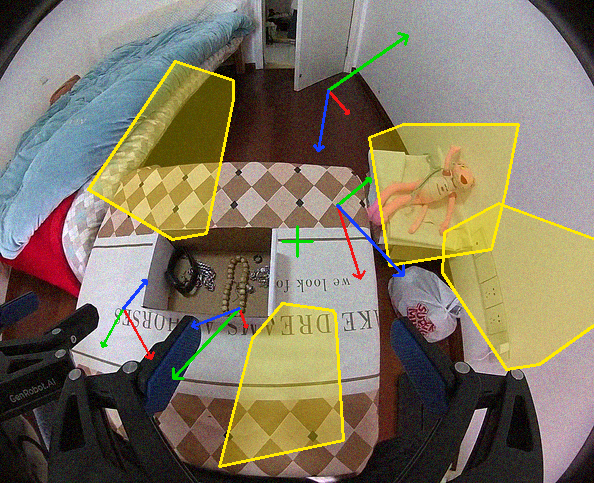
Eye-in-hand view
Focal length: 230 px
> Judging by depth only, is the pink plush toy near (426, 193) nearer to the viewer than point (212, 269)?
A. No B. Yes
A
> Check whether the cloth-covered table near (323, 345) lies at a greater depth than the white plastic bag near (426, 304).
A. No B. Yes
A
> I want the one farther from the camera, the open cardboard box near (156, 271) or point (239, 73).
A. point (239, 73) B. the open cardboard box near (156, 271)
A
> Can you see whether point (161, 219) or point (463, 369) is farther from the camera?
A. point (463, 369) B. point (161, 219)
B
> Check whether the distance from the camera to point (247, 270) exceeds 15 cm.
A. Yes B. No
A
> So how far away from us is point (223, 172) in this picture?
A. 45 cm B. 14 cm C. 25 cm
A
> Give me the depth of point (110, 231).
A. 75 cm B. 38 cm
B
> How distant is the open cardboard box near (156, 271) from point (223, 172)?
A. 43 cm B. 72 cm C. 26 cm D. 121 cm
C
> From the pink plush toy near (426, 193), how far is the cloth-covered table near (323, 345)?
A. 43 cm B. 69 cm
B
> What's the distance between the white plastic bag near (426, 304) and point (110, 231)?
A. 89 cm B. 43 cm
A
